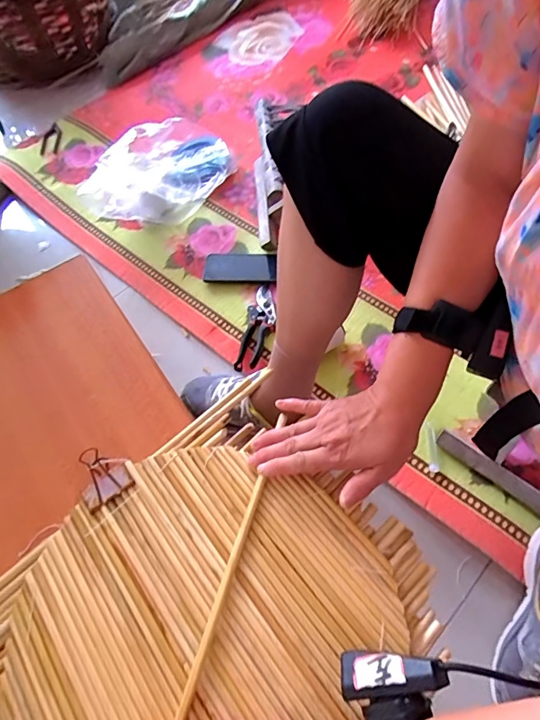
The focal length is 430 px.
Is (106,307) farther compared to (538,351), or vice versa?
(106,307)

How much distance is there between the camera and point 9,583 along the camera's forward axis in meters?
0.411

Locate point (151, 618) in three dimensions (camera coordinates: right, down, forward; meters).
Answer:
(-0.105, 0.230, 0.384)

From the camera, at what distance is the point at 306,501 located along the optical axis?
0.425 metres

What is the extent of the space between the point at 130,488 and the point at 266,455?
0.145 m

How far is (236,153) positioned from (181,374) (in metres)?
0.626

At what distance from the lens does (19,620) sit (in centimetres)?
38.7

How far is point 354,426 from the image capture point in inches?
16.01

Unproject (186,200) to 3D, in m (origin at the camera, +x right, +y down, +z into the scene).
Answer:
(-0.183, -0.349, 0.940)

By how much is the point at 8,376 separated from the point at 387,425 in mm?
457

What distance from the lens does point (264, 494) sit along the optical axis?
430 millimetres

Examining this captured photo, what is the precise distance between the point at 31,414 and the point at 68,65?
48.90 inches

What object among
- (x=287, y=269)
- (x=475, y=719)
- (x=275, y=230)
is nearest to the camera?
(x=475, y=719)

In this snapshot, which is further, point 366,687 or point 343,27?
point 343,27

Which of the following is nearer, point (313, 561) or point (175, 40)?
point (313, 561)

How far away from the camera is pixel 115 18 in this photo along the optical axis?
134.0 centimetres

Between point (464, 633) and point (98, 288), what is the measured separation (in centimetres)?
68.1

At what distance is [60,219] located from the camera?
0.978 m

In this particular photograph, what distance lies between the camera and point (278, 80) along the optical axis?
1.227 metres

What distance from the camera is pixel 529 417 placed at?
382 mm

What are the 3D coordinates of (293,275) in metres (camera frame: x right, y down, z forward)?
(0.029, -0.103, 0.526)

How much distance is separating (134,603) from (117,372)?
26.0cm

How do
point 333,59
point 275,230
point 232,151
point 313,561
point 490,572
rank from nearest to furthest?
point 313,561
point 490,572
point 275,230
point 232,151
point 333,59
